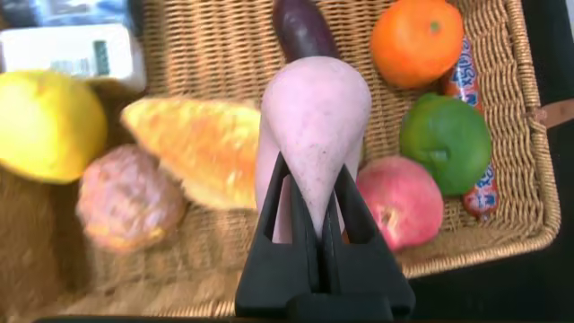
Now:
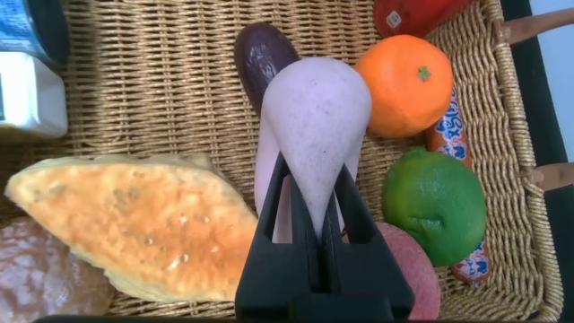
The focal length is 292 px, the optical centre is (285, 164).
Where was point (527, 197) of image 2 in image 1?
[532, 135]
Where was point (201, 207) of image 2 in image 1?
[250, 136]
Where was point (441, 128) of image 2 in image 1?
[455, 79]
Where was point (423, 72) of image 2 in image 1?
[434, 25]
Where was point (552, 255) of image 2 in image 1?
[552, 183]
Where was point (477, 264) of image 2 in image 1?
[485, 197]
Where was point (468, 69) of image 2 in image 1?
[482, 23]
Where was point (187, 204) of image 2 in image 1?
[240, 133]
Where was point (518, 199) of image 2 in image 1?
[524, 137]
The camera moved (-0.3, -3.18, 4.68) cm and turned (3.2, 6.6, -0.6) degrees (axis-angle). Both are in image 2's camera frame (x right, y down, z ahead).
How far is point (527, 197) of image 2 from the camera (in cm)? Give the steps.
Same point in image 1: (532, 135)
Lens distortion: small
With the camera's turn undone = (532, 135) rotated by (-3.2, -6.6, 0.6) degrees = (479, 155)
Disparity in x = 479 − 527 = -48 px
Pixels from centre = 479 − 285 = 194 px
Depth = (focal length × move right − pixels from centre × move ahead) / disparity = (292 × (-0.3) − 194 × 4.68) / (-48) = (-87.6 − 907.92) / (-48) = -995.52 / (-48) = 20.7 cm
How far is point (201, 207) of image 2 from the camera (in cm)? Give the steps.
Same point in image 1: (250, 136)
Lens distortion: small
With the camera's turn undone = (250, 136) rotated by (-3.2, -6.6, 0.6) degrees = (216, 151)
Disparity in y = 151 − 207 = -56 px
Pixels from centre = 151 − 164 = -13 px
Depth = (focal length × move down − pixels from centre × move ahead) / disparity = (292 × (-3.18) − (-13) × 4.68) / (-56) = (-928.56 − (-60.84)) / (-56) = -867.72 / (-56) = 15.5 cm
